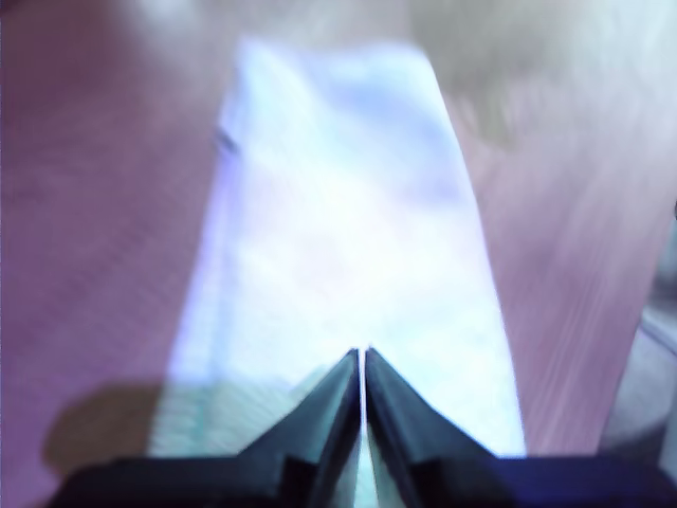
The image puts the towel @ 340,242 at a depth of 23.3 cm.
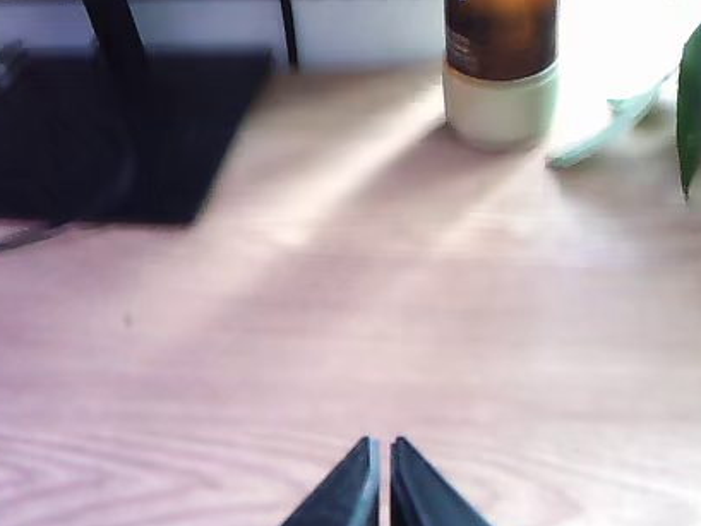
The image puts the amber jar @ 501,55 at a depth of 39.8 cm.
